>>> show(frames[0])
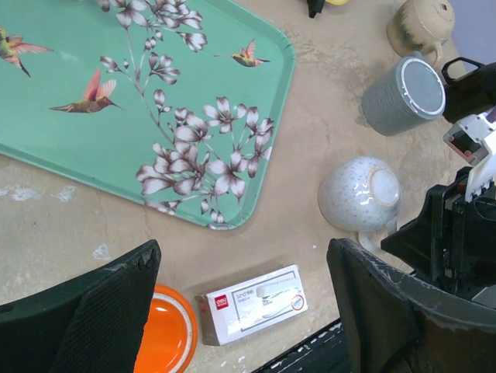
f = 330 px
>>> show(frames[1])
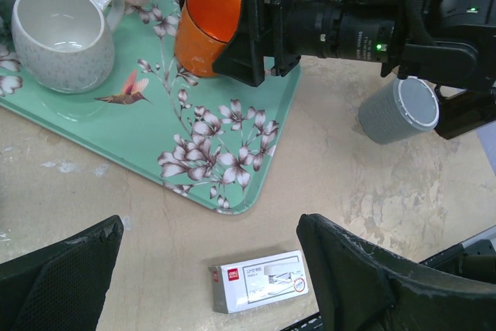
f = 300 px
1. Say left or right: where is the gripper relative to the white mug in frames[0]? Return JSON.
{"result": "left"}
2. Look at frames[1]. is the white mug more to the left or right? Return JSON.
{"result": "left"}
